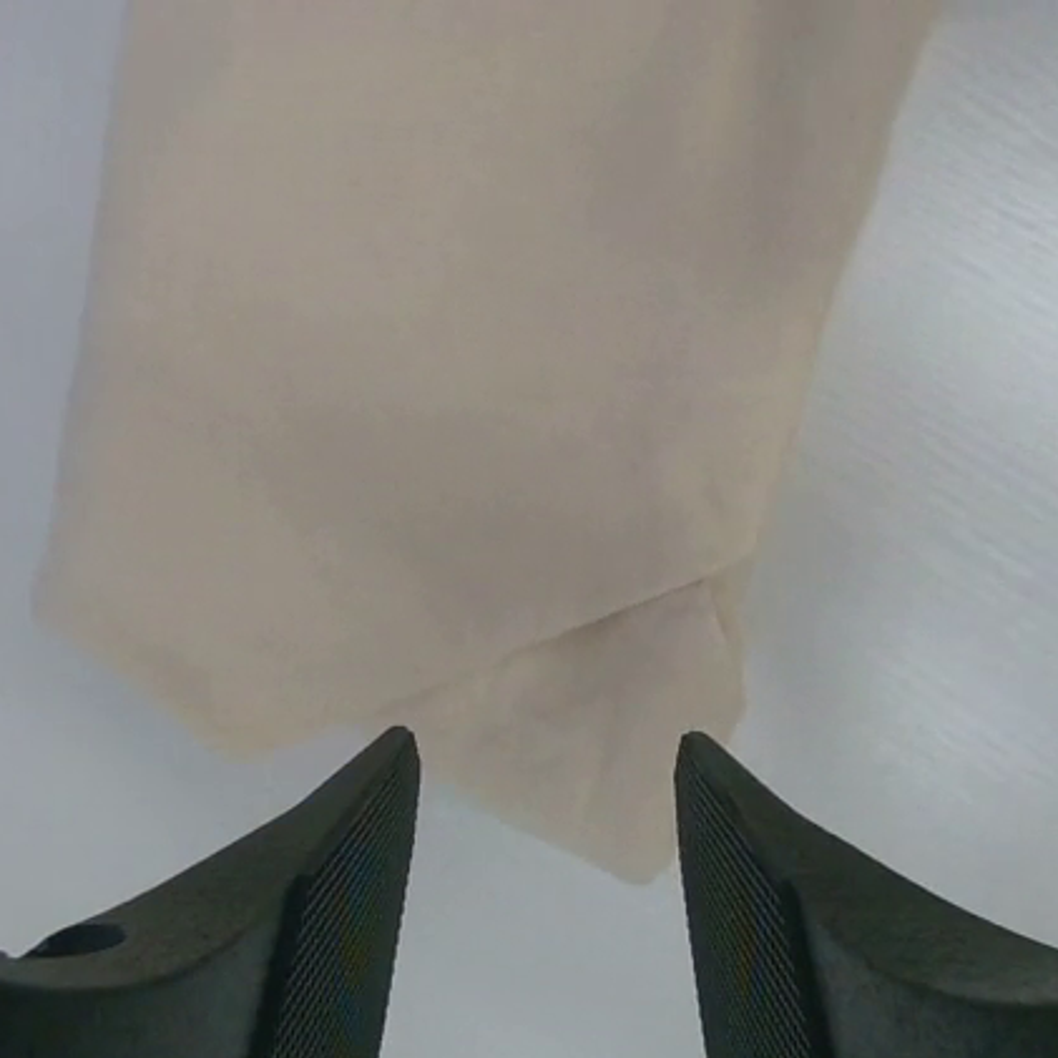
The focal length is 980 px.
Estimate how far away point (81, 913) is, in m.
0.411
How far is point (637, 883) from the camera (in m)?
0.358
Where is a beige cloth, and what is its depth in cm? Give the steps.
Position in the image: (466, 277)
Edges: (96, 253), (790, 442)
Span in the image = sqrt((790 - 96)**2 + (442 - 253)**2) = 719 px
Physical span ~ 24.6 cm
Distance = focal length * physical span / span in the image = 980 * 24.6 / 719 = 33.5 cm
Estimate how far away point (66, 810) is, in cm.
40.0
